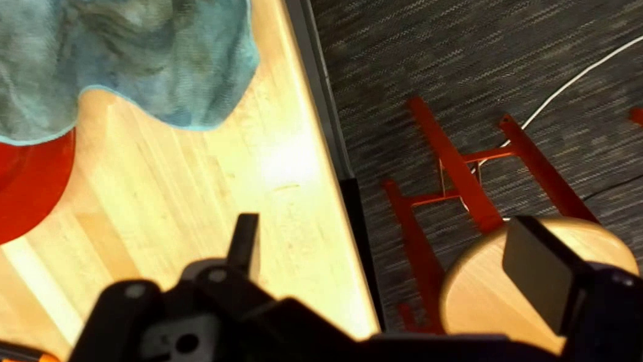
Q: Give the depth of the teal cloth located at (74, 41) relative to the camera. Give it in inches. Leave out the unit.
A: 9.9
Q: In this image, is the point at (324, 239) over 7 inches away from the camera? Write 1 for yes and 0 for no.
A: 1
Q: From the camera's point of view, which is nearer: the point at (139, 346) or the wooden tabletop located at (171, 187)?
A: point at (139, 346)
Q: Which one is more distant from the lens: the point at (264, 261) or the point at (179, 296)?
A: point at (264, 261)
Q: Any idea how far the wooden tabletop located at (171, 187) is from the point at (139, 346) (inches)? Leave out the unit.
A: 10.6
